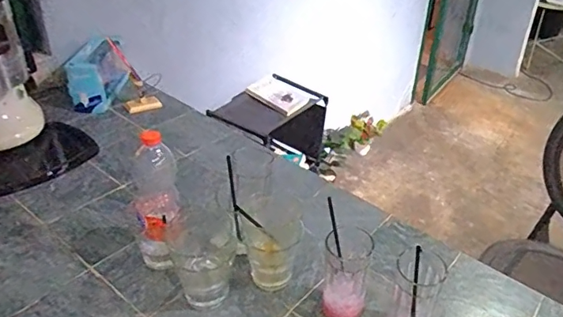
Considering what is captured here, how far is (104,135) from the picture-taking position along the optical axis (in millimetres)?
1218

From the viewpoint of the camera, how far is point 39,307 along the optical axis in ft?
2.539

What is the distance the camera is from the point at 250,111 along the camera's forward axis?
1.846 metres

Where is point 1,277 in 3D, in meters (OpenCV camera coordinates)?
(-0.437, 0.185, 0.826)

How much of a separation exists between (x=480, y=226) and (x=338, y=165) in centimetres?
82.9

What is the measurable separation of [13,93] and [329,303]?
827 millimetres

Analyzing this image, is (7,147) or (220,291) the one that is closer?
(220,291)

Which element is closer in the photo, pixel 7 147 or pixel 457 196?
pixel 7 147

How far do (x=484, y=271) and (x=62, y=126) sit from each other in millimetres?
966

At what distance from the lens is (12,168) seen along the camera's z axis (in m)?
1.097

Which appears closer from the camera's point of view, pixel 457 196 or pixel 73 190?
pixel 73 190

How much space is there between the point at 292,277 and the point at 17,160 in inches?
26.88

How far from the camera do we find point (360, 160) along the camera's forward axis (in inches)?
115.53

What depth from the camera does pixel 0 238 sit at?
899 millimetres

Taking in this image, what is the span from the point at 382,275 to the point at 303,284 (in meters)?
0.132

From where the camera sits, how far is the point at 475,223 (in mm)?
2491

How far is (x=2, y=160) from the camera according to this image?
1.095 meters

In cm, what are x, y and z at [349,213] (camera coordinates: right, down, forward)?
(13.7, 10.8, 94.0)

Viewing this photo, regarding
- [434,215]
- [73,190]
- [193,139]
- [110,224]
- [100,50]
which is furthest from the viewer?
[434,215]

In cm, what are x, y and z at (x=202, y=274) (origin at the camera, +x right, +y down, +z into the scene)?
(-11.4, 17.1, 73.8)

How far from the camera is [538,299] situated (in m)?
0.766

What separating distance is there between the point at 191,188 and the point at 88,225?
195 mm

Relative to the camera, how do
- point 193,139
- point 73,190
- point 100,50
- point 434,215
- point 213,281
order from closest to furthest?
point 213,281 → point 73,190 → point 193,139 → point 100,50 → point 434,215
